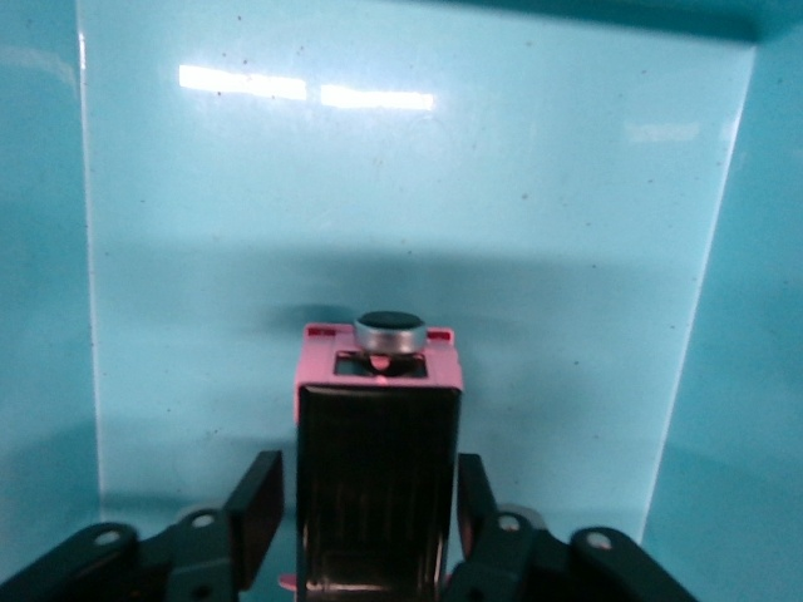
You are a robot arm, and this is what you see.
[request] If we only count the gripper's forward direction, how far is the bin at (565, 181) from the fingertips in centimeters? Number only.
[reply] 1.8
[request] The bin at (565, 181): left or right of the hand?
[reply] right
